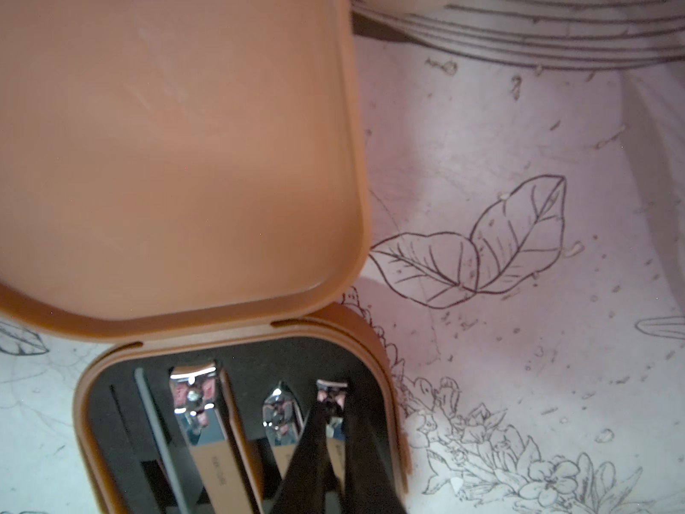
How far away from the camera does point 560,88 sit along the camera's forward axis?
3.41 inches

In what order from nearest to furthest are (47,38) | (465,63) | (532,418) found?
(47,38), (465,63), (532,418)

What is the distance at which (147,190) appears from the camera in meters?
0.07

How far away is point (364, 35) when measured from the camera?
0.09 m

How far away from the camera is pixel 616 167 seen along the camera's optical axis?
0.299 ft

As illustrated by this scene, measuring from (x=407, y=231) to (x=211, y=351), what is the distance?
7.1 centimetres

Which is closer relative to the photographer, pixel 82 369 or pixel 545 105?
pixel 545 105

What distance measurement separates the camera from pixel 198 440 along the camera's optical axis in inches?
3.67

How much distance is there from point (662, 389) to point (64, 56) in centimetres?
20.5

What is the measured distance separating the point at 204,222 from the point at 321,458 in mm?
65

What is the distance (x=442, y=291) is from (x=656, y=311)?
7.3 centimetres

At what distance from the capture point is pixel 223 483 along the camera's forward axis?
0.10 meters

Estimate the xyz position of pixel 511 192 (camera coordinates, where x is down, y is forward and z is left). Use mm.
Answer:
(-19, 94, -54)

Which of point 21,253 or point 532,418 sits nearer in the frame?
point 21,253

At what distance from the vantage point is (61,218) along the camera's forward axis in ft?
0.24

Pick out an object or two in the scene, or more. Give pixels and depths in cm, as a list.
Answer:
- small nail clipper [332, 389]: 9.1 cm

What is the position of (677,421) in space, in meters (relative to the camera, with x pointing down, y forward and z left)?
(0.056, 0.110, -0.123)

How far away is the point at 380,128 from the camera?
9.0cm
